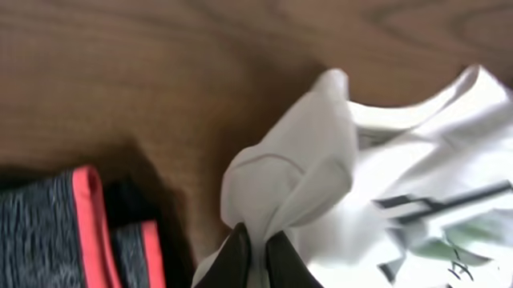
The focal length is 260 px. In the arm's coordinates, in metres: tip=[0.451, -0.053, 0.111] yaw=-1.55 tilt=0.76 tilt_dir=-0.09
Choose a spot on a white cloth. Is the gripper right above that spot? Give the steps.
White cloth: pixel (441, 156)
Spot straight below the gripper: (240, 229)
Gap right in the picture ~ 0.175 m
Gap up in the picture ~ 0.062 m
Picture right, in the arm's axes = (cos(yaw), sin(yaw)) = (cos(-1.55), sin(-1.55)) = (0.021, -1.000)
Picture up, in the arm's axes = (-sin(yaw), cos(yaw)) = (1.000, 0.021)
Move = gap right * picture right + gap up * picture up = 0.175 * (0.021, -1.000) + 0.062 * (1.000, 0.021) = (0.066, -0.174) m
Goal = tip + move = (0.451, -0.053) + (0.066, -0.174) = (0.517, -0.227) m
Length of the move = sqrt(0.066**2 + (-0.174)**2) = 0.186 m
Lined up (within 0.02 m)? 0.186 >= 0.02, so no
